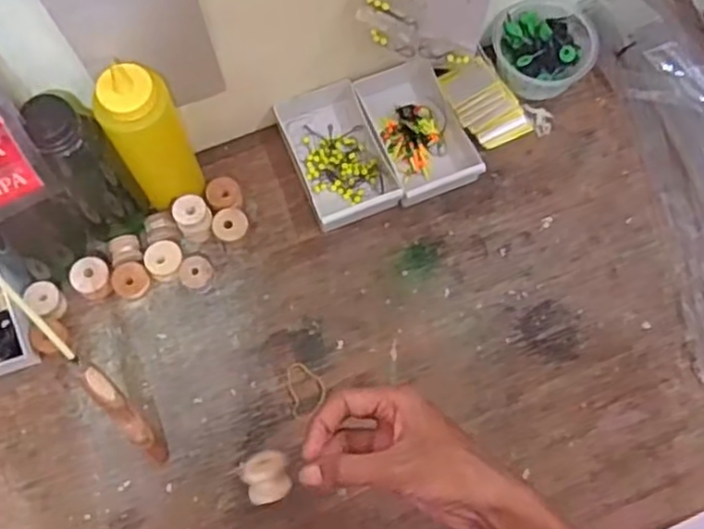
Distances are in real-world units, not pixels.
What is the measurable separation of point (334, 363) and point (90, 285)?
0.776ft

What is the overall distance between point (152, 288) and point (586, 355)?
40.9cm

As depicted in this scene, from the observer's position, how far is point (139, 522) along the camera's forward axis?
625mm

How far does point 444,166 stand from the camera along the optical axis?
73.2 centimetres

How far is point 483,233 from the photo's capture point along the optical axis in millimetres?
715

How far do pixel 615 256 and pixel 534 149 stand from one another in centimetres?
13.3

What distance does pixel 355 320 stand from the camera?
685mm

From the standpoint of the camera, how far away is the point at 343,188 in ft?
2.37

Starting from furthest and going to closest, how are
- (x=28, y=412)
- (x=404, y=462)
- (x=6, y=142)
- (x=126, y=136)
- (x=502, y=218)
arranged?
1. (x=502, y=218)
2. (x=28, y=412)
3. (x=126, y=136)
4. (x=6, y=142)
5. (x=404, y=462)

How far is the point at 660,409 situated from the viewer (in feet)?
2.17

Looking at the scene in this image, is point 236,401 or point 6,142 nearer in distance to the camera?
point 6,142

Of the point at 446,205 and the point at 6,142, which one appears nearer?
the point at 6,142

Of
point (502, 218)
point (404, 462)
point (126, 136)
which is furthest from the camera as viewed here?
point (502, 218)

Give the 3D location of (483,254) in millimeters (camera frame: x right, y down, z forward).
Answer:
(127, -10, 707)

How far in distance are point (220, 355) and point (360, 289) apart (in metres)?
0.14

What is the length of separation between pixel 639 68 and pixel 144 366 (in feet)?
1.86

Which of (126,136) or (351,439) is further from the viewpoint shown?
(126,136)

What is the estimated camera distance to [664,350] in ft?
2.22

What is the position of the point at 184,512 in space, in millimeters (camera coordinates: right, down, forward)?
(-144, 213, 627)

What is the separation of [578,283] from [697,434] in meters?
0.17

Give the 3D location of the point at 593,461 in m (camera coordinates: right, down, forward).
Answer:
(0.213, 0.174, 0.646)

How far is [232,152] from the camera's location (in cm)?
74.3

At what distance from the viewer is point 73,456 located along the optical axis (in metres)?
0.64
